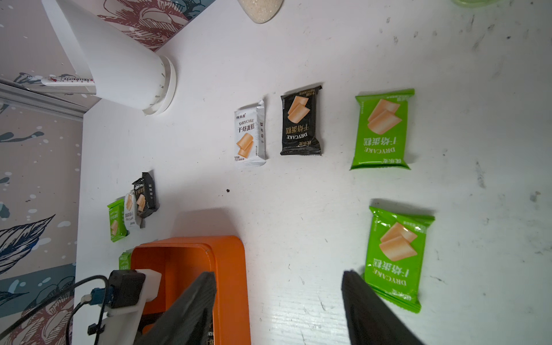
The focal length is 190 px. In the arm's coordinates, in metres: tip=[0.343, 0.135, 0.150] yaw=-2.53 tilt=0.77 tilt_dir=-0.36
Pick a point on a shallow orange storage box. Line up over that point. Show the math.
Shallow orange storage box: pixel (179, 256)
Going straight down, the gripper lands at: (337, 237)
Offset right in the picture ≈ -0.269 m
Offset up in the picture ≈ -0.054 m
Picture right, in the arm's axes = (cos(yaw), sin(yaw)) = (cos(-2.53), sin(-2.53)) = (-0.819, -0.574)
Picture up, in the arm's axes = (-sin(yaw), cos(yaw)) = (0.574, -0.819)
Move = offset right × picture right + offset up × picture up = -0.269 × (-0.819, -0.574) + (-0.054) × (0.574, -0.819) = (0.189, 0.199) m
Target = tip + move = (0.343, 0.135) + (0.189, 0.199) = (0.532, 0.334) m
Distance to move = √(0.189² + 0.199²) = 0.274 m
Lined up already (within 0.02 m)? 0.274 ≥ 0.02, so no
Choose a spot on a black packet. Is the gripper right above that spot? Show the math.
Black packet: pixel (300, 143)
Going straight down, the gripper lands at: (337, 237)
Offset right in the picture ≈ -0.036 m
Offset up in the picture ≈ 0.101 m
Picture right, in the arm's axes = (cos(yaw), sin(yaw)) = (cos(-2.53), sin(-2.53)) = (-0.819, -0.574)
Picture up, in the arm's axes = (-sin(yaw), cos(yaw)) = (0.574, -0.819)
Move = offset right × picture right + offset up × picture up = -0.036 × (-0.819, -0.574) + 0.101 × (0.574, -0.819) = (0.087, -0.062) m
Target = tip + move = (0.343, 0.135) + (0.087, -0.062) = (0.430, 0.073) m
Distance to move = √(0.087² + (-0.062)²) = 0.107 m
Lined up (within 0.02 m)? 0.107 ≥ 0.02, so no
